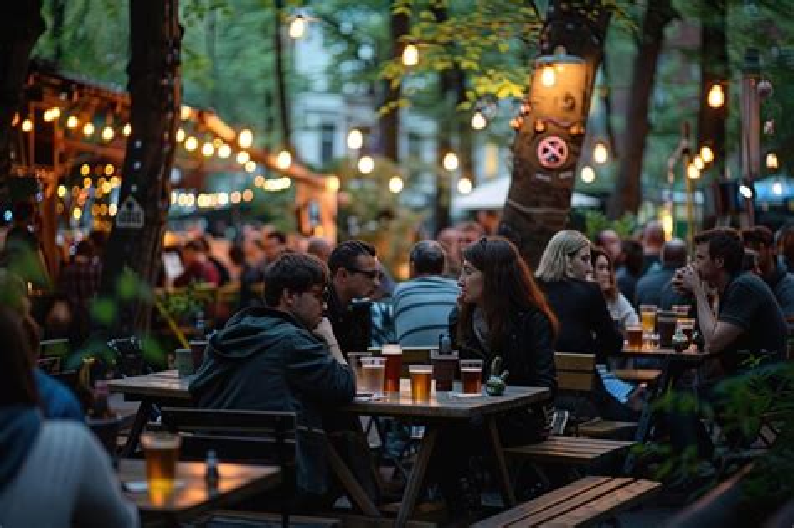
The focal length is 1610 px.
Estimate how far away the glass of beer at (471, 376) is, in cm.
868.0
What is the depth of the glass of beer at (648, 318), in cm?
1291.4
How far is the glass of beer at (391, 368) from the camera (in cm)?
885.2
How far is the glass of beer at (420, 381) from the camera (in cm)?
846.1
